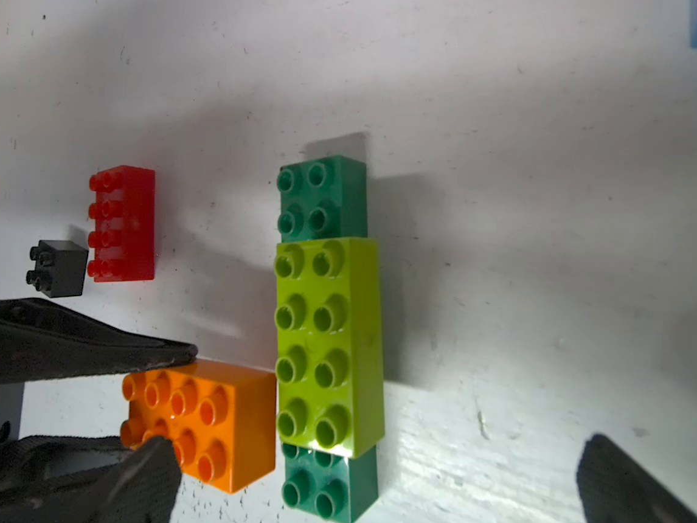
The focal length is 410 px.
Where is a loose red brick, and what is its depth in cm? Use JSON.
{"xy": [123, 223], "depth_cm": 23.6}
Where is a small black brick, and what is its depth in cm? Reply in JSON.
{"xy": [56, 269], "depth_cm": 27.8}
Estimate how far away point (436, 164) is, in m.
0.158
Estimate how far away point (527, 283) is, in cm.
13.9
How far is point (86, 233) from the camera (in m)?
0.296
